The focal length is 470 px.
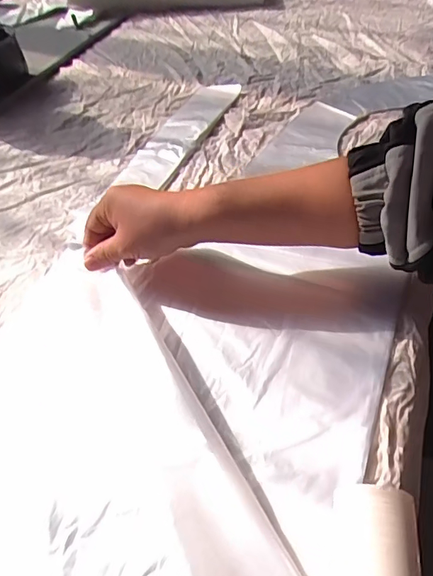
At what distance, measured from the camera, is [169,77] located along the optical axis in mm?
703

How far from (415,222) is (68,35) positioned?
2.705 feet

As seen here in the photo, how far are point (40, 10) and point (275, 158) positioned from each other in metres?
0.703

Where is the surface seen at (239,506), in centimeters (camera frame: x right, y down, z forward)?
(1.4, 13.2, 28.5)

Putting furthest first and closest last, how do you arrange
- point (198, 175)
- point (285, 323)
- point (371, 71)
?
point (371, 71)
point (198, 175)
point (285, 323)

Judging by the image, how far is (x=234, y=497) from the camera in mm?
288

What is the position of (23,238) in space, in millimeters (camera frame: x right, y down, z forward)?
(-197, -51, 493)

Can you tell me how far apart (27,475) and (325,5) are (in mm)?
862

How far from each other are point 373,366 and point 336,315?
0.182 ft

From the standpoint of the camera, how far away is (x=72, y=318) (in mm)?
405

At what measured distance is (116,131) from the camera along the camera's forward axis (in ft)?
1.996

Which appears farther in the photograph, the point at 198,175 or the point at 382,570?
the point at 198,175

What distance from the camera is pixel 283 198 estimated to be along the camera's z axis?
0.341 meters

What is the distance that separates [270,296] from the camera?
1.341ft

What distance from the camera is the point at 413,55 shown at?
2.126ft

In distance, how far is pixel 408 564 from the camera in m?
0.208

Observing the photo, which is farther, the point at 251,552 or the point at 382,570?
the point at 251,552

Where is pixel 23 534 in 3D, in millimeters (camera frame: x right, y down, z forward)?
(-119, 154, 303)

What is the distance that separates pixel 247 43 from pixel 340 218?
0.545 meters

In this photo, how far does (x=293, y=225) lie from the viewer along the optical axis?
0.350 meters

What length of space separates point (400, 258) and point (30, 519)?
296 millimetres

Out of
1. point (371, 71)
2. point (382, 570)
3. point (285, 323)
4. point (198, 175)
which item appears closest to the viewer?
point (382, 570)
